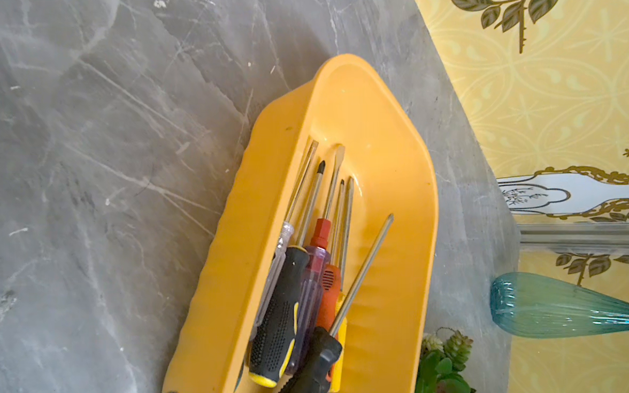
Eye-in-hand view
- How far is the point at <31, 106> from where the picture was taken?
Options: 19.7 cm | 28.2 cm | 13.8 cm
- 13.8 cm
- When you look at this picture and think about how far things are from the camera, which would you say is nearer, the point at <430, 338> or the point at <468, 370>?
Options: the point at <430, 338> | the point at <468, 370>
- the point at <430, 338>
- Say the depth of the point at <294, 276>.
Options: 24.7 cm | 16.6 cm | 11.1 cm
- 24.7 cm
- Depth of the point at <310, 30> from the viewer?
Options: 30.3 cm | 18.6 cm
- 30.3 cm
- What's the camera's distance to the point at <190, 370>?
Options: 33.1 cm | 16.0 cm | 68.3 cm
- 16.0 cm
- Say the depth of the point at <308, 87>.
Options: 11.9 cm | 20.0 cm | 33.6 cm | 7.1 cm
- 20.0 cm
